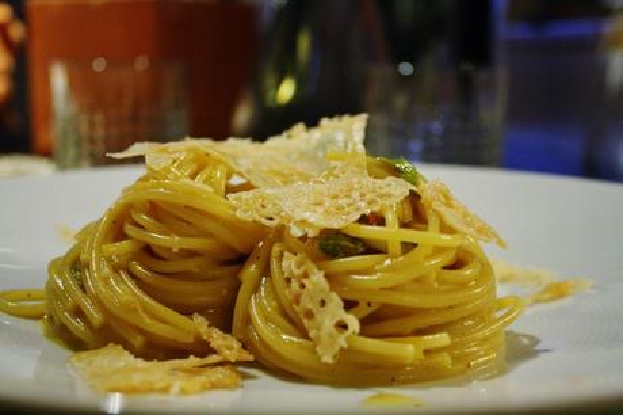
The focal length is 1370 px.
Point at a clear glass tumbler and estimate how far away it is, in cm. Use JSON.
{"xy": [438, 114], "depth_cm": 71.5}
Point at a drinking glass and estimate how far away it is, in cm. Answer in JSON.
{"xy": [114, 107], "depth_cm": 73.1}
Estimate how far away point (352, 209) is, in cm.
39.8
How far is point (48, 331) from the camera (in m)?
0.434
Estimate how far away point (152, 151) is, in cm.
44.2
